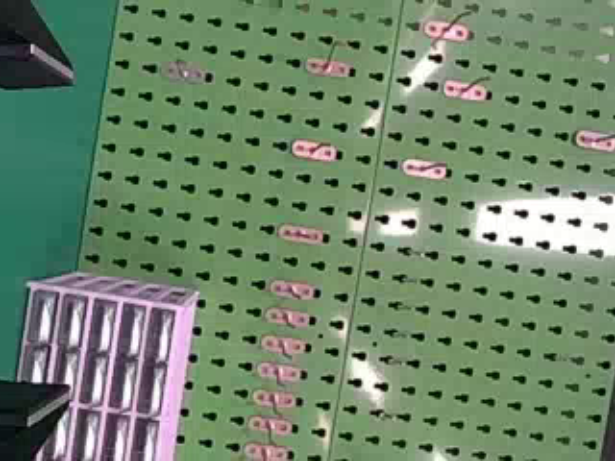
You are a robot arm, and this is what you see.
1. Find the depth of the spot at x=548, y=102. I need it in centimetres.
64.3
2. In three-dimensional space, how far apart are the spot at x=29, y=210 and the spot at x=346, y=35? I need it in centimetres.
50.2
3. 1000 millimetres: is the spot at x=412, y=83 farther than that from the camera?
Nope
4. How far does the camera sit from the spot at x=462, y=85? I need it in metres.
0.630
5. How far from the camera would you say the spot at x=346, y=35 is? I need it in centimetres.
61.4
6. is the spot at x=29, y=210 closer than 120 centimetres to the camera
Yep
